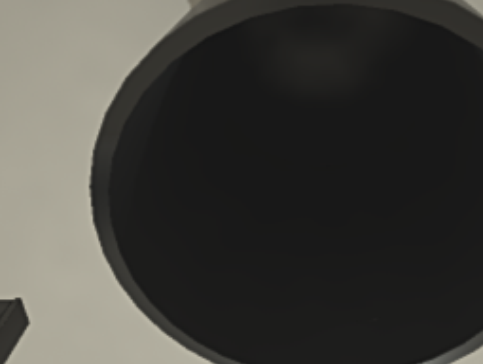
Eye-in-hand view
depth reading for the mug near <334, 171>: 0.173 meters
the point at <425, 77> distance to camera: 0.158 meters
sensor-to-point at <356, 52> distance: 0.158 meters
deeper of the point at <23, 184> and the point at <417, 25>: the point at <23, 184>
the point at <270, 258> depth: 0.130 meters
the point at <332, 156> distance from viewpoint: 0.176 meters
